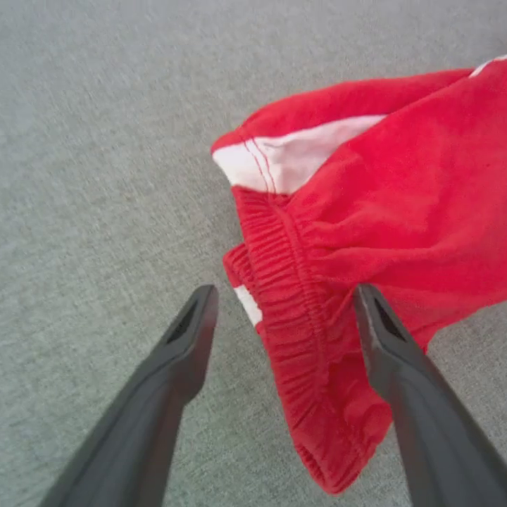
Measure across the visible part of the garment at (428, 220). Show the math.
Real size ≈ 13.0 cm
Edge pixels: (307, 93), (502, 299)
Apparent size = √((502 - 307)² + (299 - 93)²) = 284 px
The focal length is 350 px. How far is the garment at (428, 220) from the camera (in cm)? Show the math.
Distance from the camera = focal length · real size / apparent size = 350 · 13.0 / 284 = 16.0 cm
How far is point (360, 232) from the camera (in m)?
0.141
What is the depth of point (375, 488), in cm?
13.6
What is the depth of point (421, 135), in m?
0.173
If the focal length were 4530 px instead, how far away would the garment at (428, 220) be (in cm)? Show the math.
Distance from the camera = focal length · real size / apparent size = 4530 · 13.0 / 284 = 207.4 cm
